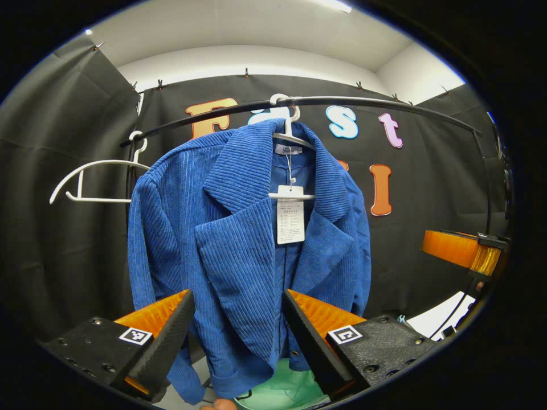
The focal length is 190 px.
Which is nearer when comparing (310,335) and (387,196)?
(310,335)

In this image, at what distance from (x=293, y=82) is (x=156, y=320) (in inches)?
49.90

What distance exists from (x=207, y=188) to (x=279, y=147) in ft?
0.456

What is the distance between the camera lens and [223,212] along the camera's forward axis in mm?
181

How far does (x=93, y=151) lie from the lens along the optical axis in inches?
16.51

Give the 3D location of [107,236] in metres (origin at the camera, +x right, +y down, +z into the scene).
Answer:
(-0.645, 0.144, 0.488)

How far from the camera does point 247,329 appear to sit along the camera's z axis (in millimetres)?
149

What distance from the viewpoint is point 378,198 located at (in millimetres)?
854

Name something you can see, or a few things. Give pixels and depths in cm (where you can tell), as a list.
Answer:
- spare white empty hanger [96,182]
- black curved clothes rail [389,105]
- blue corduroy jacket [241,239]: 16.3 cm

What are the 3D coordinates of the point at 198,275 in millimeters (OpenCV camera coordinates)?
(-70, 78, 151)

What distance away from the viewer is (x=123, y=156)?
25.11 inches

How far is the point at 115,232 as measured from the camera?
0.539 metres

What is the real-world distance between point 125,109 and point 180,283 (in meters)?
1.089

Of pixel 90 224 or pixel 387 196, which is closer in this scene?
pixel 90 224

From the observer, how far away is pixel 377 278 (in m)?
0.824

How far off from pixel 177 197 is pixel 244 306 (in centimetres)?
13.9

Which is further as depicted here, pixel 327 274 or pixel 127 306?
pixel 127 306

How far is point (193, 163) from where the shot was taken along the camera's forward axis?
167mm
